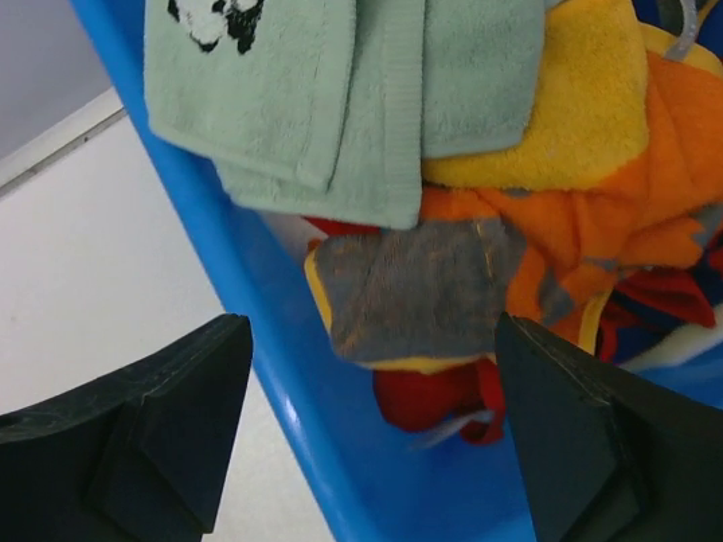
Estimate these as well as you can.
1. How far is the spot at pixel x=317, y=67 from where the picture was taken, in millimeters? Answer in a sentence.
The depth of the spot at pixel x=317, y=67 is 195 mm.
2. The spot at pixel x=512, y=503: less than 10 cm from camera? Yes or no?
No
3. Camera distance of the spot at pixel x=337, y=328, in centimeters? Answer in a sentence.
Relative to the camera, the spot at pixel x=337, y=328 sits at a depth of 24 cm.
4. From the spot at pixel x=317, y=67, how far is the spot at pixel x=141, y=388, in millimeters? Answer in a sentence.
As the crow flies, the spot at pixel x=317, y=67 to the spot at pixel x=141, y=388 is 144 mm.
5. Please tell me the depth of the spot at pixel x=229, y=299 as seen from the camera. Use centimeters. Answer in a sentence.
The spot at pixel x=229, y=299 sits 23 cm from the camera.
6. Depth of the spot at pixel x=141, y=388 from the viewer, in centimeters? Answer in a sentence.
Looking through the camera, the spot at pixel x=141, y=388 is about 9 cm away.
